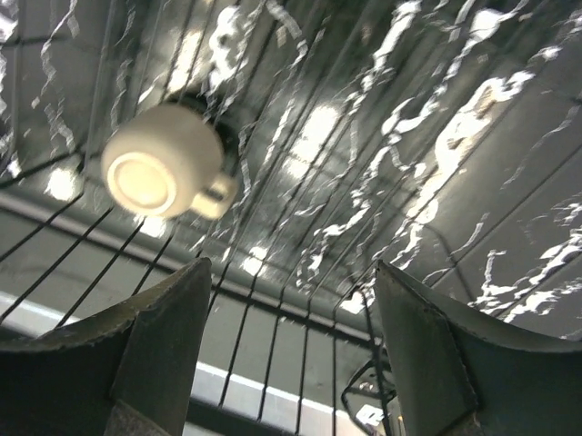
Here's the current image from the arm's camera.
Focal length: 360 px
What gripper opening do I need for the mug at (162, 159)?
1) 7.2 centimeters
2) 30.3 centimeters
3) 14.7 centimeters
1) 7.2 centimeters

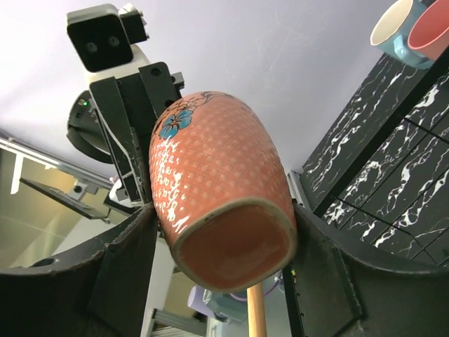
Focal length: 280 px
What gripper opening do I need for the terracotta cup at (222, 198)?
1) 3.8 centimeters
2) 6.2 centimeters
3) 10.0 centimeters
2) 6.2 centimeters

